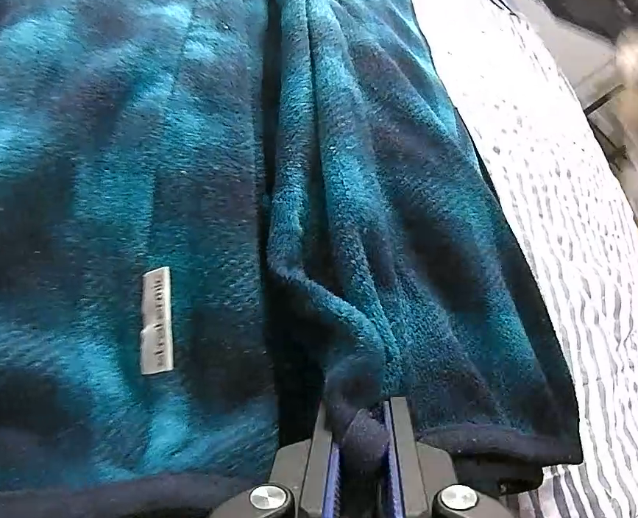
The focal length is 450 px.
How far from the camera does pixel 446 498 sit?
0.07 meters

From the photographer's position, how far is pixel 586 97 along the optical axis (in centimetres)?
250.7

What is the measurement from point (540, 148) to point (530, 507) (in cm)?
38.0

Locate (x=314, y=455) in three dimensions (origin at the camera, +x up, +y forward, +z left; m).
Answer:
(-0.042, 0.091, 0.001)

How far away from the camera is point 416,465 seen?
0.08 metres

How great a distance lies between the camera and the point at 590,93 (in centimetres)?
246.9

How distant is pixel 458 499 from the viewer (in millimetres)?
71

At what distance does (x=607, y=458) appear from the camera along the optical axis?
0.904ft

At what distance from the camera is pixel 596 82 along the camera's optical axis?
2385 mm

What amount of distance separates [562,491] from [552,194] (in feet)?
0.95

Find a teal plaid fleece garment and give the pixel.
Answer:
(63, 184)

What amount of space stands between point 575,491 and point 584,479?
0.66 inches

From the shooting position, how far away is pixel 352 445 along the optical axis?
0.10 metres

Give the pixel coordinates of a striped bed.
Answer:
(578, 213)

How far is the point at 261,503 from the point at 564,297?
0.34m

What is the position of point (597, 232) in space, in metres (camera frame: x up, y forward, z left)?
(0.036, 0.442, -0.312)
